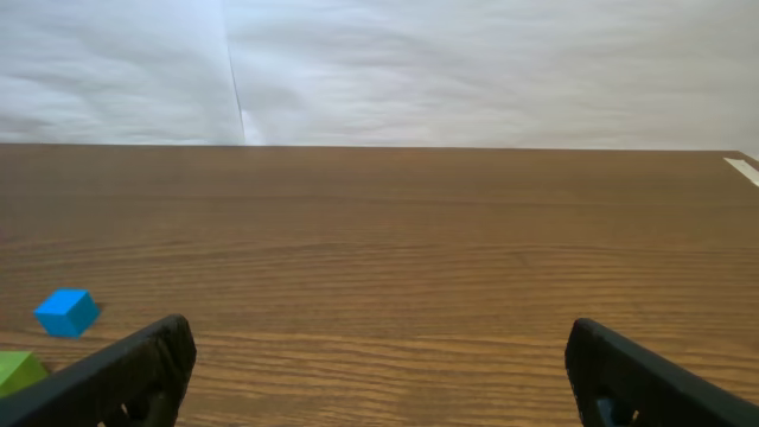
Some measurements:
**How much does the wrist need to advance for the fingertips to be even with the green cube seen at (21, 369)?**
The forward offset of the green cube seen at (21, 369) from the gripper's fingertips along the gripper's axis is 10.2 centimetres.

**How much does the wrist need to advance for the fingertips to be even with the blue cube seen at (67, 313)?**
The forward offset of the blue cube seen at (67, 313) from the gripper's fingertips along the gripper's axis is 15.0 centimetres.

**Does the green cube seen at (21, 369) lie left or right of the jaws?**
Relative to the gripper, the green cube seen at (21, 369) is on the left.

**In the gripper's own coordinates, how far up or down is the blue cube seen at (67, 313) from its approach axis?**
The up/down offset of the blue cube seen at (67, 313) from the tool axis, in the gripper frame, is 13.4 centimetres down.

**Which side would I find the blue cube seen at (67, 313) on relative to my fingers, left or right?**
Relative to the gripper, the blue cube seen at (67, 313) is on the left.

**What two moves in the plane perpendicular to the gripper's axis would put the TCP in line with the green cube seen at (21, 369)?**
Aligning the claw with the green cube seen at (21, 369) in gripper coordinates takes 24.1 centimetres left and 13.8 centimetres down.

